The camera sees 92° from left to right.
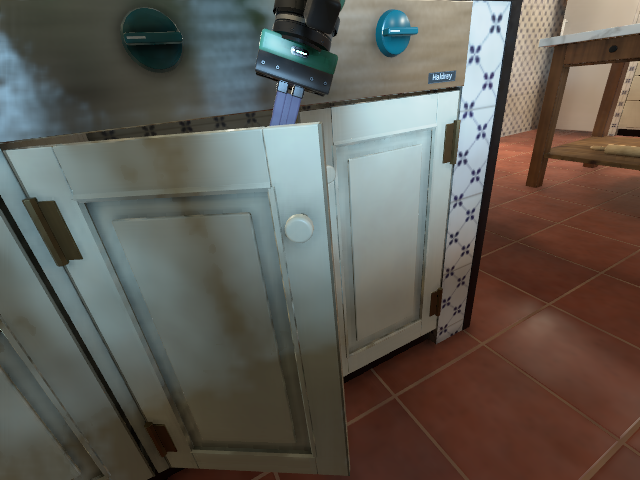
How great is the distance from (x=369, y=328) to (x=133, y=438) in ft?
1.691

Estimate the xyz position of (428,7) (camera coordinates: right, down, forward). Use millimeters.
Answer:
(180, -386, 517)

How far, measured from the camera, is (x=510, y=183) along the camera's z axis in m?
2.142

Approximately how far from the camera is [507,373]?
32.18 inches

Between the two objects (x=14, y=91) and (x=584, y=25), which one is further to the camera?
(x=584, y=25)

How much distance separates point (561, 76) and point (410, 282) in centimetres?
179.4

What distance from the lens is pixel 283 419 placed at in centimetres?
52.2

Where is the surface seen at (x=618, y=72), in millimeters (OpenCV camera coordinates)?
(1934, -1085, 2016)

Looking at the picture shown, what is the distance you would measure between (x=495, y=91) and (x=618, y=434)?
30.56 inches

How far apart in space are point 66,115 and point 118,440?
0.530m

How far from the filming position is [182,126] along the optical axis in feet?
3.021

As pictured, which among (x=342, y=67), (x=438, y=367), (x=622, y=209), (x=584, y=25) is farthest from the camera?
(x=584, y=25)

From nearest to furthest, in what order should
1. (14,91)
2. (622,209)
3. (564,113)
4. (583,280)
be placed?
(14,91)
(583,280)
(622,209)
(564,113)

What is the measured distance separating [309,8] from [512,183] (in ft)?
7.603

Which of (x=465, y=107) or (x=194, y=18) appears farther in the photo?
(x=465, y=107)

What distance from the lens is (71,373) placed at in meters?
0.466

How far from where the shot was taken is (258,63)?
1.046 ft

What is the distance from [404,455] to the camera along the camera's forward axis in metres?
0.662

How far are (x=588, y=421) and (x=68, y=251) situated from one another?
1038mm

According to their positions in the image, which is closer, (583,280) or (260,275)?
(260,275)

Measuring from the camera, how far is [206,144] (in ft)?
1.059

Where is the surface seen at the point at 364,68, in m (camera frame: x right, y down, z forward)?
(0.072, -0.277, 0.503)

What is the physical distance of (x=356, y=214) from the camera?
2.010ft
